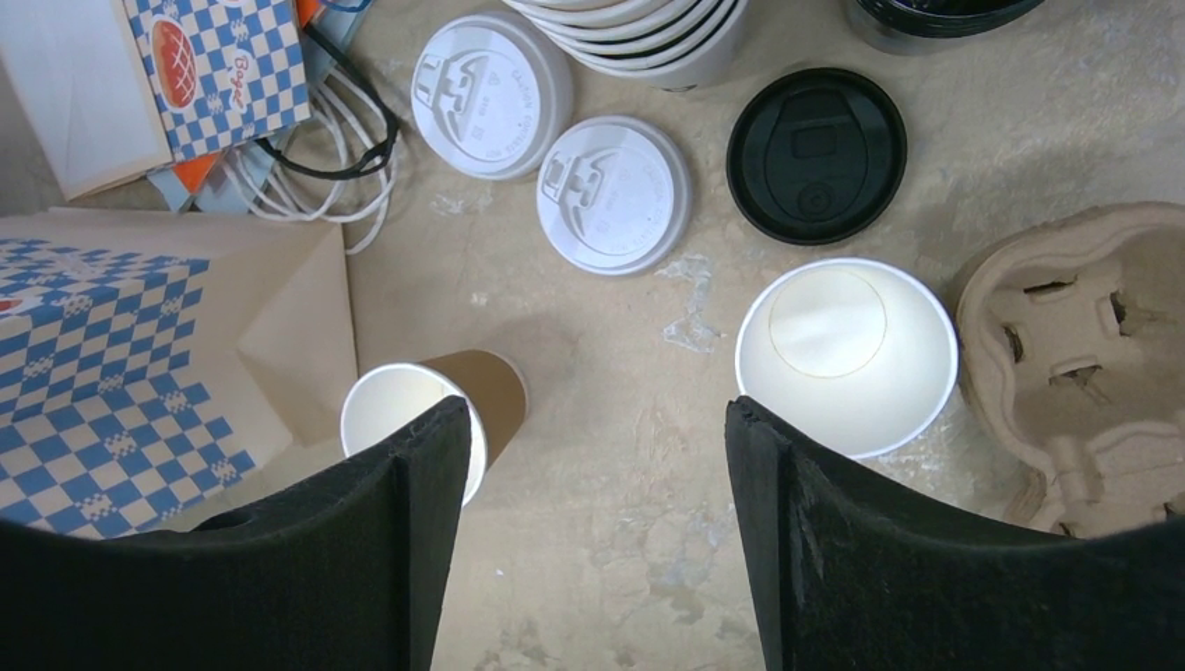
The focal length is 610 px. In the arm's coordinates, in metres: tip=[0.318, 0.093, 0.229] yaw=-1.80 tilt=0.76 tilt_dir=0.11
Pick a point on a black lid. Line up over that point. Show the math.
Black lid: pixel (816, 146)
Where the gripper would land: (713, 304)
Offset right in the picture ≈ 0.051 m
Offset up in the picture ≈ 0.084 m
Picture right, in the arm's axes = (cos(yaw), sin(yaw)) = (cos(-1.80), sin(-1.80)) = (-0.227, -0.974)
Picture up, in the arm's axes = (-sin(yaw), cos(yaw)) = (0.974, -0.227)
Move = offset right × picture right + offset up × picture up = 0.051 × (-0.227, -0.974) + 0.084 × (0.974, -0.227) = (0.070, -0.069) m
New position = tip + move = (0.318, 0.093) + (0.070, -0.069) = (0.388, 0.024) m
Distance to move = √(0.070² + (-0.069)²) = 0.098 m
Lined up before moving (within 0.02 m)? 0.098 ≥ 0.02, so no
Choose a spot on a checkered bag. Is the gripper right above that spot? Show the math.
Checkered bag: pixel (220, 45)
Where the gripper would land: (713, 304)
Offset right in the picture ≈ -0.303 m
Offset up in the picture ≈ 0.156 m
Picture right, in the arm's axes = (cos(yaw), sin(yaw)) = (cos(-1.80), sin(-1.80)) = (-0.227, -0.974)
Picture up, in the arm's axes = (-sin(yaw), cos(yaw)) = (0.974, -0.227)
Move = offset right × picture right + offset up × picture up = -0.303 × (-0.227, -0.974) + 0.156 × (0.974, -0.227) = (0.221, 0.260) m
New position = tip + move = (0.318, 0.093) + (0.221, 0.260) = (0.539, 0.353) m
Distance to move = √(0.221² + 0.260²) = 0.341 m
Lined up (within 0.02 m)? 0.341 ≥ 0.02, so no
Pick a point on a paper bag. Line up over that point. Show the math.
Paper bag: pixel (179, 369)
Where the gripper would land: (713, 304)
Offset right in the picture ≈ -0.288 m
Offset up in the picture ≈ -0.035 m
Picture right, in the arm's axes = (cos(yaw), sin(yaw)) = (cos(-1.80), sin(-1.80)) = (-0.227, -0.974)
Picture up, in the arm's axes = (-sin(yaw), cos(yaw)) = (0.974, -0.227)
Move = offset right × picture right + offset up × picture up = -0.288 × (-0.227, -0.974) + (-0.035) × (0.974, -0.227) = (0.031, 0.288) m
New position = tip + move = (0.318, 0.093) + (0.031, 0.288) = (0.349, 0.381) m
Distance to move = √(0.031² + 0.288²) = 0.290 m
Lined up before moving (within 0.02 m)? 0.290 ≥ 0.02, so no
